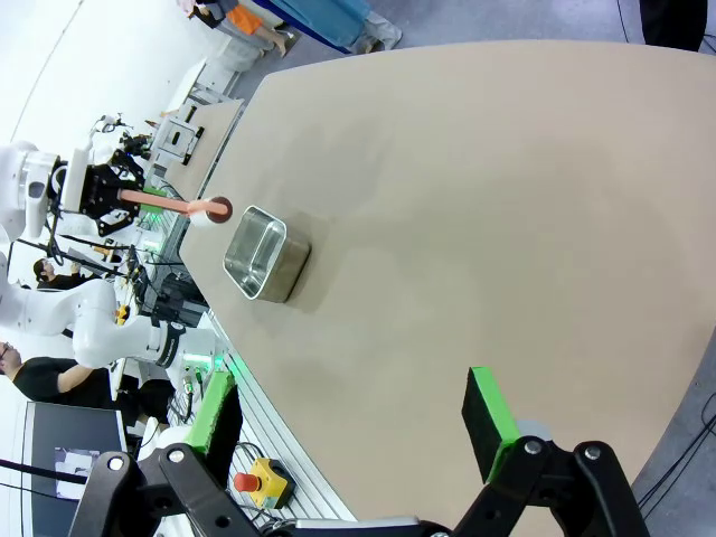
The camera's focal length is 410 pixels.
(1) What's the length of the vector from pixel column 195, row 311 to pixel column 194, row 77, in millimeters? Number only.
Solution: 2801
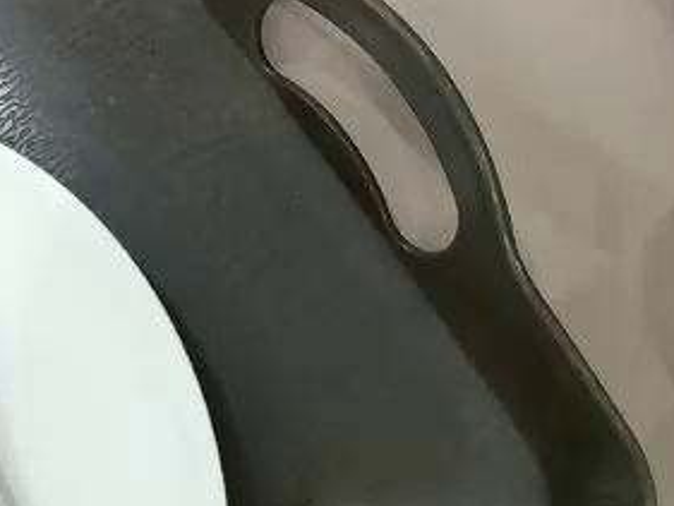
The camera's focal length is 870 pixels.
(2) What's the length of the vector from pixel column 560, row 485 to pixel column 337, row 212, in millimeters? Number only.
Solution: 98
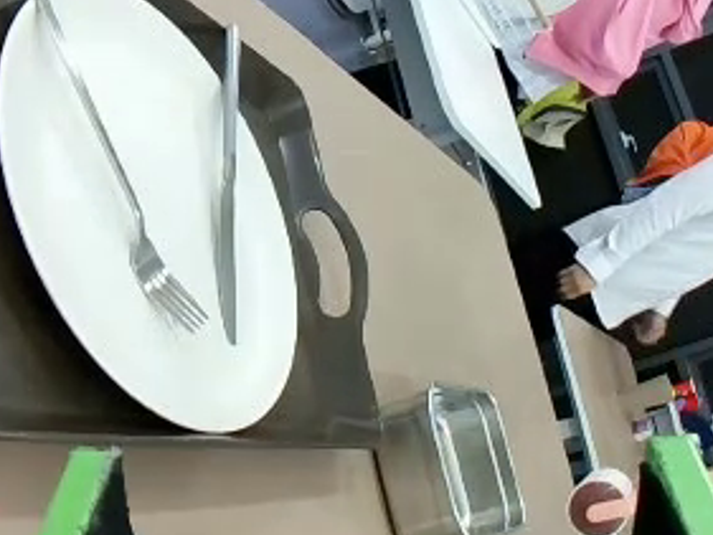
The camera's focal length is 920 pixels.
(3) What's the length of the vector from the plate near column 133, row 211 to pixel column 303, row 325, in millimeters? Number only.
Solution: 197
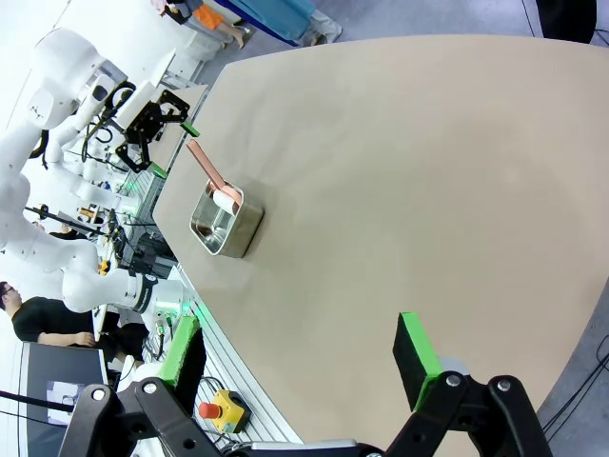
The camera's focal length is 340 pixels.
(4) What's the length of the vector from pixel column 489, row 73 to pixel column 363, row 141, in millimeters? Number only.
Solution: 210
